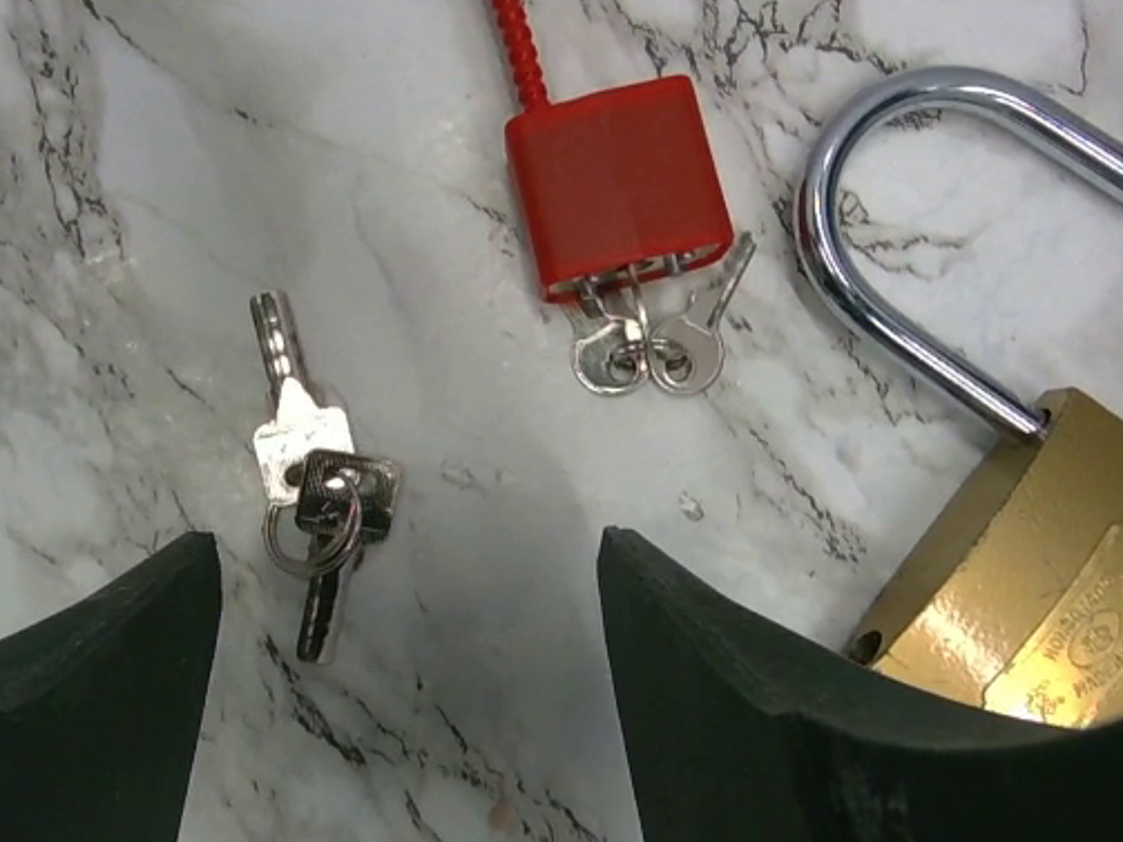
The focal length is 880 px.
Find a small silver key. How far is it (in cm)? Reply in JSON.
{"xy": [300, 427], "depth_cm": 16.8}
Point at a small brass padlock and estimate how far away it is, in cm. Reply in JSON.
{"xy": [1014, 613], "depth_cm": 14.4}
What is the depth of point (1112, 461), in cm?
14.5
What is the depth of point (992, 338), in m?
0.161
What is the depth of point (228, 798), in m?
0.169
